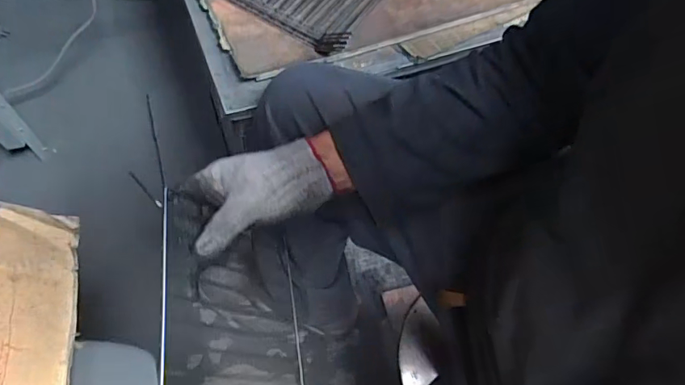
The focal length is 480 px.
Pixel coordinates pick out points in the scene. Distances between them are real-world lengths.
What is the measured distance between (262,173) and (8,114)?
80.6 cm

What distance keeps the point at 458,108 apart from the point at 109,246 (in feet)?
3.292

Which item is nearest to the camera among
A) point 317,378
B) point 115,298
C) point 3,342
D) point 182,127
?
point 3,342

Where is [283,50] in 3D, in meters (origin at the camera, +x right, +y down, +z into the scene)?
(-0.085, -0.197, 0.665)

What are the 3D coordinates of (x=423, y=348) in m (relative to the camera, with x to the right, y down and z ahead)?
(0.150, 0.300, 0.964)

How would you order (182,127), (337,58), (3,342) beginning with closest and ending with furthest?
(3,342)
(337,58)
(182,127)

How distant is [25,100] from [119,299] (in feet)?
1.719

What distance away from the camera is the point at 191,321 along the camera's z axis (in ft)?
3.652

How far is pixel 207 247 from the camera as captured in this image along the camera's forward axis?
0.437 metres

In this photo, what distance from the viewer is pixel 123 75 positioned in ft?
3.436

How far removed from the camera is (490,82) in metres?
0.447

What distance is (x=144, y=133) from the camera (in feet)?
3.664

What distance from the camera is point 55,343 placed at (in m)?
0.243

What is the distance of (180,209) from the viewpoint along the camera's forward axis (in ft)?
1.490

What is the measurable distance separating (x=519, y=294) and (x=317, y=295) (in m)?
0.469

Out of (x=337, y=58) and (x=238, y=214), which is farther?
(x=337, y=58)

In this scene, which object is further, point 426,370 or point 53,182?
point 53,182

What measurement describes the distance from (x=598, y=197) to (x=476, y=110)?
0.460 feet

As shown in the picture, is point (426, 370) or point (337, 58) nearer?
point (337, 58)

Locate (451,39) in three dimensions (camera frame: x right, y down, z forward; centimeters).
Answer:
(15.6, -22.5, 73.5)

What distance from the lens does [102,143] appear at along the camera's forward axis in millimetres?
1097

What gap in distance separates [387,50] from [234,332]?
607 mm

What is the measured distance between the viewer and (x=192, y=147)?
1.046 m
